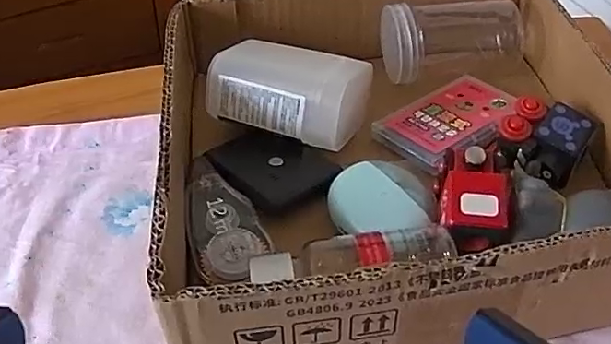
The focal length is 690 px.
[request] Can you tell me if the brown open-topped cardboard box @ x=438, y=317 is right or left of the white plastic bottle in this shot?
[reply] Right.
[request] Relative position in the image: is the white plastic bottle right or left of the red toy car?
[reply] Left.
[request] To head to the red toy car, should the white plastic bottle move down or up in the image?
[reply] Down.
